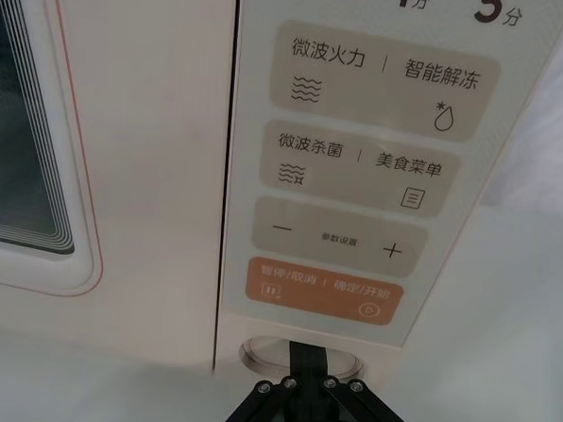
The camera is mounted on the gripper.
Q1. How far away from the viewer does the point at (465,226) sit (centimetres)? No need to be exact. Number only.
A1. 12

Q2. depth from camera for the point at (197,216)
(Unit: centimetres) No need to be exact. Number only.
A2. 13

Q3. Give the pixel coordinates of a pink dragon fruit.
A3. no pink dragon fruit in this image

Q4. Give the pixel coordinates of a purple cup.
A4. no purple cup in this image

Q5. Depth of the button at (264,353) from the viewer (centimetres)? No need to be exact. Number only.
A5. 17

